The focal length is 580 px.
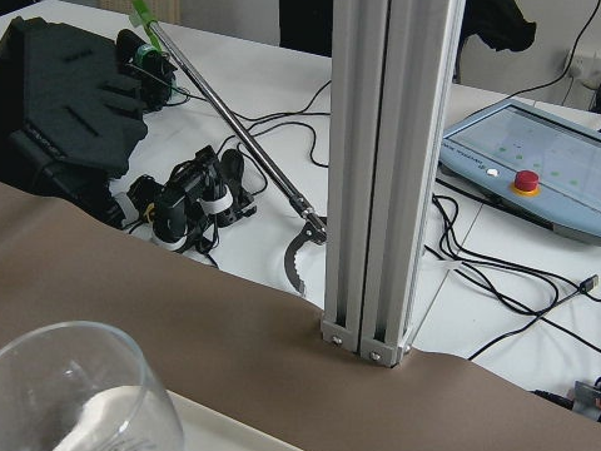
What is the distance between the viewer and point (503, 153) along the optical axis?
0.829 meters

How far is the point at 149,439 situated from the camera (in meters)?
0.212

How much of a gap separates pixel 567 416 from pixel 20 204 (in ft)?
1.811

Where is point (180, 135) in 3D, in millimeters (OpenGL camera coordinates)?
(-192, 144, -932)

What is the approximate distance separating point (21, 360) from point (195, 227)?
45.4 centimetres

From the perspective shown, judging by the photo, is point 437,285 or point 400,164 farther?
point 437,285

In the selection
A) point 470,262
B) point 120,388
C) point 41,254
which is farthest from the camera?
point 470,262

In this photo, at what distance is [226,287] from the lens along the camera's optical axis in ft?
1.699

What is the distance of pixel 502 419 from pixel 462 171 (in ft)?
1.467

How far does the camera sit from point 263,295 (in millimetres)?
507

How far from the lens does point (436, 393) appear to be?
1.406 ft

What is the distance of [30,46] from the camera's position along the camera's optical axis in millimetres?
740

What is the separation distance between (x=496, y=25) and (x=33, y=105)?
5.076 feet

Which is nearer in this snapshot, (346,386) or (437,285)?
(346,386)

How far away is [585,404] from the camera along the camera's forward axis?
1.686 ft

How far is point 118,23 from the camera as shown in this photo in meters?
1.296

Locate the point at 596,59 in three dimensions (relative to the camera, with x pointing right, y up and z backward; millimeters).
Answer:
(1054, 591, -2053)

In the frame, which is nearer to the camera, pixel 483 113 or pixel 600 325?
pixel 600 325

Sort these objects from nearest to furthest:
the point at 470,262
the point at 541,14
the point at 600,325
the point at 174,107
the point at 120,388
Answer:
the point at 120,388 → the point at 600,325 → the point at 470,262 → the point at 174,107 → the point at 541,14

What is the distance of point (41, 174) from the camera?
2.167 feet

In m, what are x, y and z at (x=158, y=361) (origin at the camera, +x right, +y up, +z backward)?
(-0.112, -0.107, -0.458)

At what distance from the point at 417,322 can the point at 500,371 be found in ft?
0.318

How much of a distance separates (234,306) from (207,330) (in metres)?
0.033
